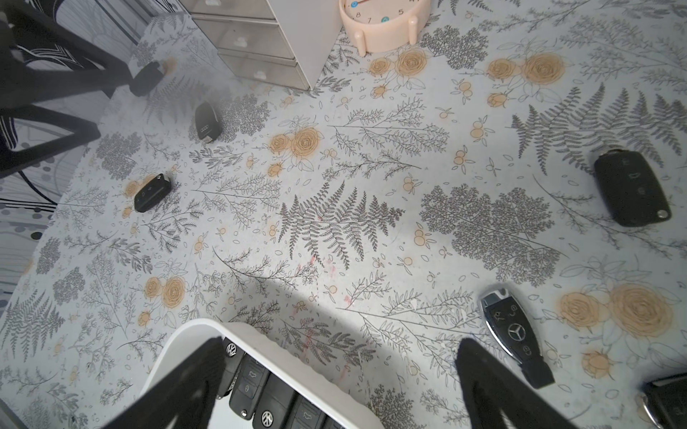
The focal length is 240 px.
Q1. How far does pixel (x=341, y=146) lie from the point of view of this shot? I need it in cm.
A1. 31.8

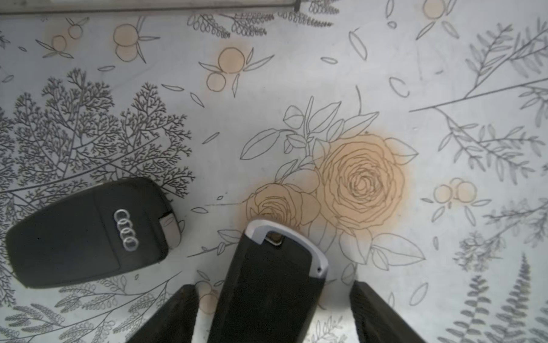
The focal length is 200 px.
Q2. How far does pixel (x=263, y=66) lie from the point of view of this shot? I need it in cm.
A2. 9.1

